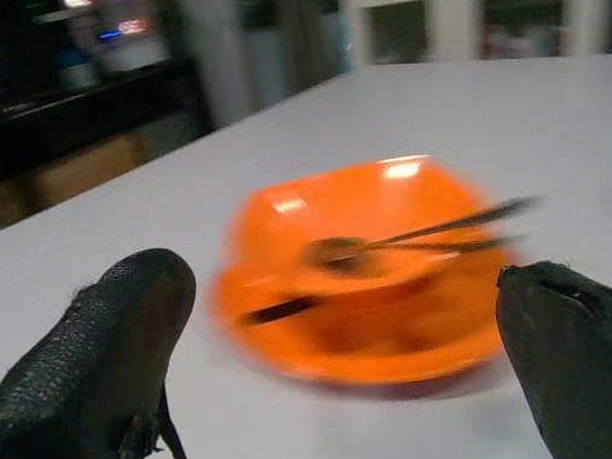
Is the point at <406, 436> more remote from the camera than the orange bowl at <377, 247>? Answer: No
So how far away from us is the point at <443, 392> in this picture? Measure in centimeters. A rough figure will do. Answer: 27 centimeters
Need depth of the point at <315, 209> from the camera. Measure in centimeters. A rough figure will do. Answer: 40 centimeters
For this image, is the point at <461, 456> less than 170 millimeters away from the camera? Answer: No
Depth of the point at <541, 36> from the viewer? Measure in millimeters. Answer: 1238 millimeters
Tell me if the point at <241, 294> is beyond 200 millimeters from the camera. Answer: Yes
